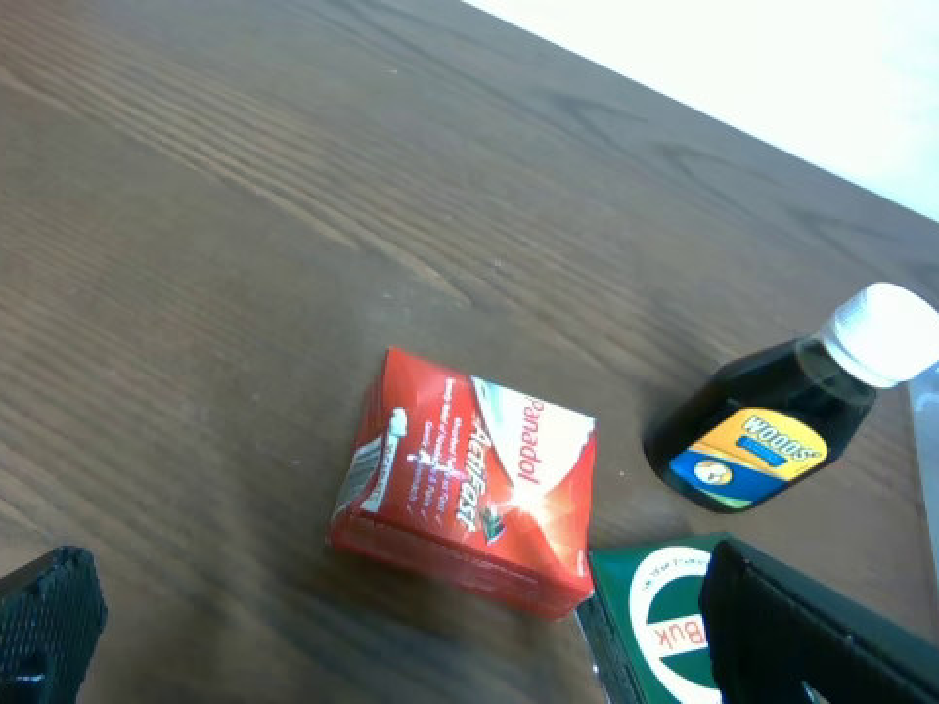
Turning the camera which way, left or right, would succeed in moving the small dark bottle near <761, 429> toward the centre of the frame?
right
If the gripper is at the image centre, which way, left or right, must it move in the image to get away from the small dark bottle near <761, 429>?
left
